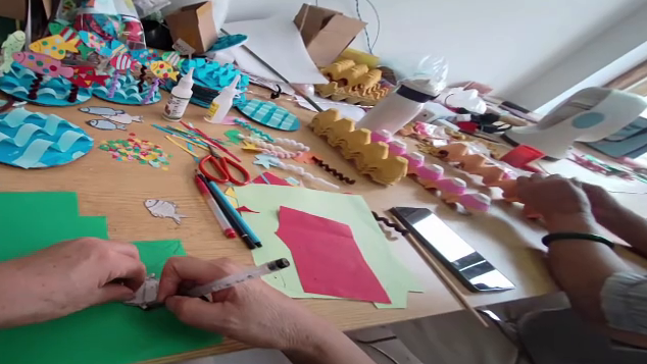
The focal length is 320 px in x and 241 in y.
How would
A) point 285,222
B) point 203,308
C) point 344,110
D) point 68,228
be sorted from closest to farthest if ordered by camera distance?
point 203,308, point 68,228, point 285,222, point 344,110

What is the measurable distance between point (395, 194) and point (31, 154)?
0.570 meters

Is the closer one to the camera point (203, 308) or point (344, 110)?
point (203, 308)

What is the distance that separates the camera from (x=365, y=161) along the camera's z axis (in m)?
0.662

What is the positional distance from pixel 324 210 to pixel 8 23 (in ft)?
2.119

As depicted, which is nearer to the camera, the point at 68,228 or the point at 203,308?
the point at 203,308

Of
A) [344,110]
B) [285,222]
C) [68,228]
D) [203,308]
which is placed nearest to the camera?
[203,308]

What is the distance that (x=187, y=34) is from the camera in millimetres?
750

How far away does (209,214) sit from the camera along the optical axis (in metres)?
0.359

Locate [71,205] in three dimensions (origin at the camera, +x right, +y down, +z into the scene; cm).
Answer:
(-23.9, 3.4, 25.6)

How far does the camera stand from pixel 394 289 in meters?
0.425

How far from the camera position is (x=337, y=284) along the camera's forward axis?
382 mm

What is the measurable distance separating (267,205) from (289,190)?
0.208 feet

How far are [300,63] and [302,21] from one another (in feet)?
0.737

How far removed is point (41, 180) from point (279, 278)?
0.286 metres

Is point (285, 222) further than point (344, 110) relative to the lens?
No

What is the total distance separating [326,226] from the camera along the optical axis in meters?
0.454

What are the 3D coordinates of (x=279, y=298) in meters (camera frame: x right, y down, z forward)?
(-0.028, 0.106, 0.231)

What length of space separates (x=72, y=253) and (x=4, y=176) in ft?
0.618

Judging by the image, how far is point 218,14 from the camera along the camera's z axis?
89.4cm

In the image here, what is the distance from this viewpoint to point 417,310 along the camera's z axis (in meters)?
0.420

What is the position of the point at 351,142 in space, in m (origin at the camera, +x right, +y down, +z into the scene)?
(0.046, -0.098, 0.681)

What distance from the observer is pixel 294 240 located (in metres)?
0.400
